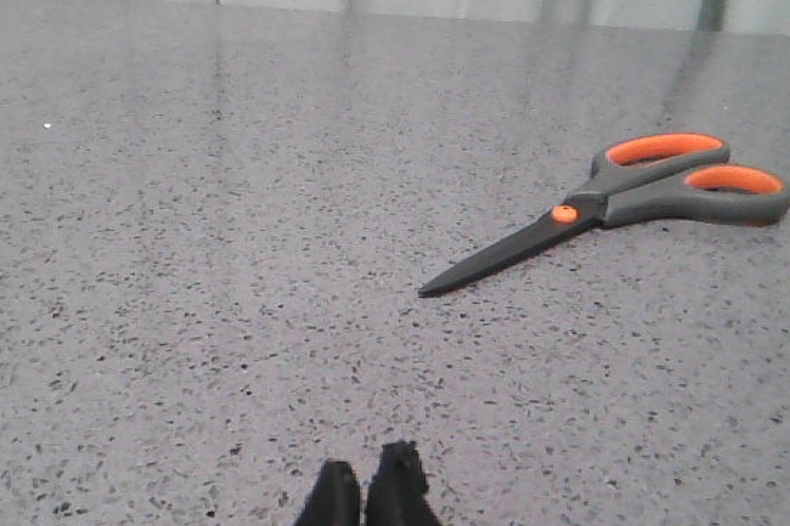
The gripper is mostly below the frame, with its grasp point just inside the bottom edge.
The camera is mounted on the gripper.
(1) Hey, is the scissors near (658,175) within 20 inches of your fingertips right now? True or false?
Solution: True.
